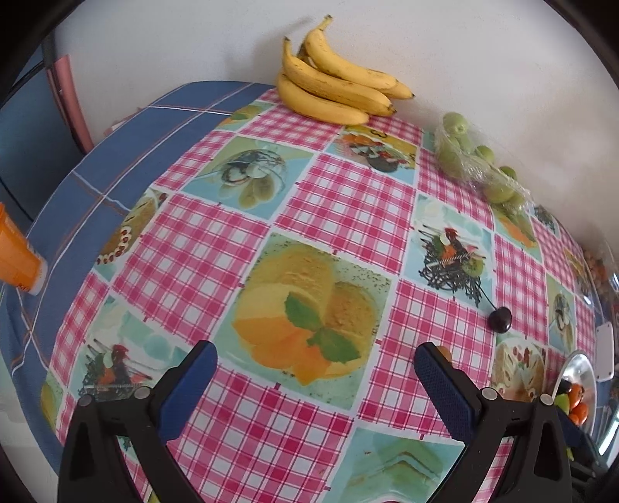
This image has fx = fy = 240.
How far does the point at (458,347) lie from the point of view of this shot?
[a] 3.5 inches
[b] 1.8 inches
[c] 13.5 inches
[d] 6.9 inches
[d] 6.9 inches
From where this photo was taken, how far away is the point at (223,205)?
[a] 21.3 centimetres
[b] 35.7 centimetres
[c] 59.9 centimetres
[a] 21.3 centimetres
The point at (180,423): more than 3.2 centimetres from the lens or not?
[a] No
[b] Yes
[b] Yes
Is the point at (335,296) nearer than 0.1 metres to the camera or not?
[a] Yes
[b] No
[b] No
